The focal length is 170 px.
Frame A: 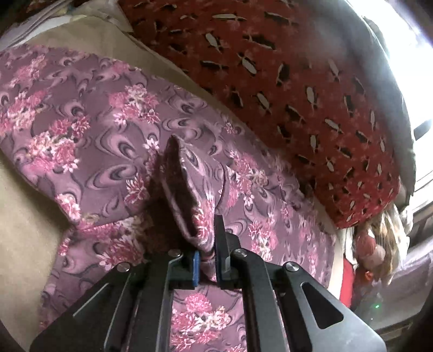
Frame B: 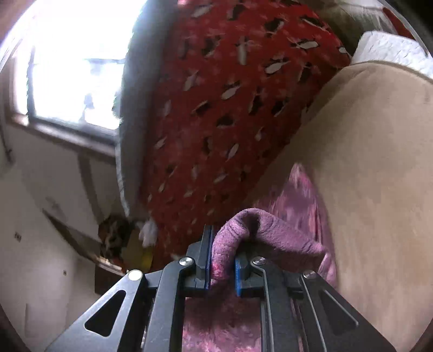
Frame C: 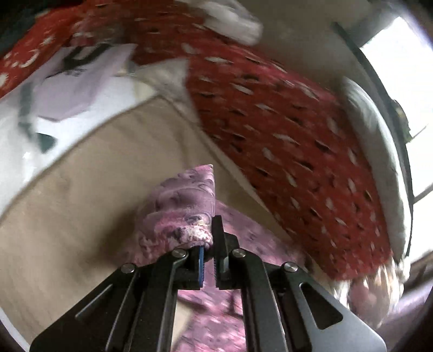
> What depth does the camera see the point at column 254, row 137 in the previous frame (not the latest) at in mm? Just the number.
327
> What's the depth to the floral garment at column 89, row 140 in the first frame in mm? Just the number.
107
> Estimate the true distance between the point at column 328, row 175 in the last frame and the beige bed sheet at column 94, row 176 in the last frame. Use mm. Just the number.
495
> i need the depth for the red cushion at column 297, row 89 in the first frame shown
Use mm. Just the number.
282
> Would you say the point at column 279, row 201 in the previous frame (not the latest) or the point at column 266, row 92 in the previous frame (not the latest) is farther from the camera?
point at column 266, row 92 in the previous frame (not the latest)
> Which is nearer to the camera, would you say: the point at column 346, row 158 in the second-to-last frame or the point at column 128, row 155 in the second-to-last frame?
point at column 346, row 158 in the second-to-last frame
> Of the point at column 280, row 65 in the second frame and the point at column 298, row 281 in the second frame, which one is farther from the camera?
point at column 280, row 65 in the second frame
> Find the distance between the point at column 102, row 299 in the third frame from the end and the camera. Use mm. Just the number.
46
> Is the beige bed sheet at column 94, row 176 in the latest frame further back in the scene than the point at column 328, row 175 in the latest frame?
Nope.
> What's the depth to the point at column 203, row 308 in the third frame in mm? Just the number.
205
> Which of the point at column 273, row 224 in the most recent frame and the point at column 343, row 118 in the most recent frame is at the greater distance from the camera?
point at column 273, row 224 in the most recent frame
